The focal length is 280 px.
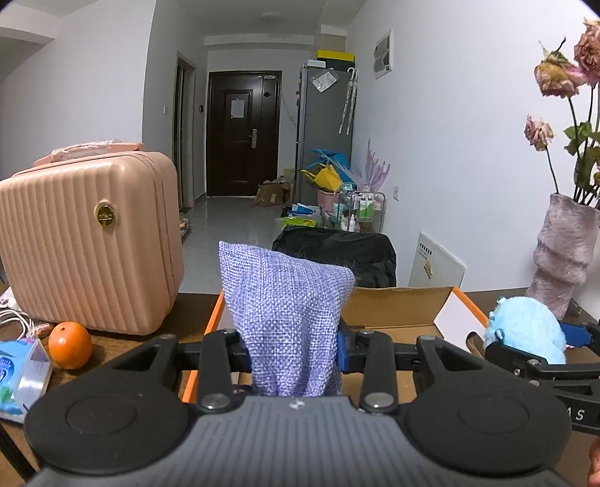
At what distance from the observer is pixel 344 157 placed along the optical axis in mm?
2363

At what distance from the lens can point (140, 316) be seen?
0.997ft

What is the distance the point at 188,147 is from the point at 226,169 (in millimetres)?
1042

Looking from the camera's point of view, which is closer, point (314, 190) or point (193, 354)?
point (193, 354)

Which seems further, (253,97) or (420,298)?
(253,97)

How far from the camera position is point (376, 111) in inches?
78.00

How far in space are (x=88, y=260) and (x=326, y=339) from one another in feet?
1.000

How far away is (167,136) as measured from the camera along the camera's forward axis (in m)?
2.709

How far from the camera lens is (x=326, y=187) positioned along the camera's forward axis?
246.7cm

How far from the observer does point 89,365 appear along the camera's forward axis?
26.3 centimetres

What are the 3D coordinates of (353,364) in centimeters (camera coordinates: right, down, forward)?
(2.2, 4.5, 10.3)

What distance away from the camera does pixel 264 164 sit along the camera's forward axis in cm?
443.9

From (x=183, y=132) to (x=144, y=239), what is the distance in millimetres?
3662

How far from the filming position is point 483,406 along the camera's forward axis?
1.90 inches

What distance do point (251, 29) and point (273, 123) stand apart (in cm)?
163.2

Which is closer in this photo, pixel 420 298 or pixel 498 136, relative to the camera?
pixel 420 298

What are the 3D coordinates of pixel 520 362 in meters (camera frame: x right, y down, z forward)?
(0.140, 0.070, 0.125)
